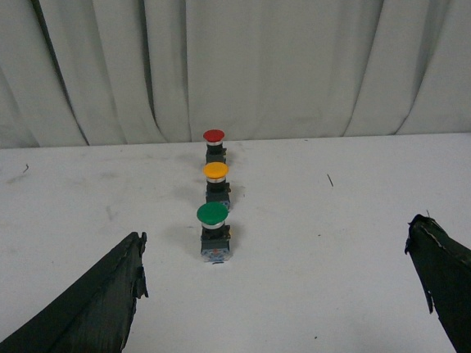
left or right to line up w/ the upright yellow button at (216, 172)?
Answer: Left.
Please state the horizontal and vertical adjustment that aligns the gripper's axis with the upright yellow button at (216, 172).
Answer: Left 3.8 cm, down 18.3 cm.
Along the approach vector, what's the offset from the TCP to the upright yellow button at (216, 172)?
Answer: 32.7 cm.
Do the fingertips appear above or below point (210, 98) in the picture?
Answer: Below.
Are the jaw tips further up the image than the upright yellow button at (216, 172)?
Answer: No.
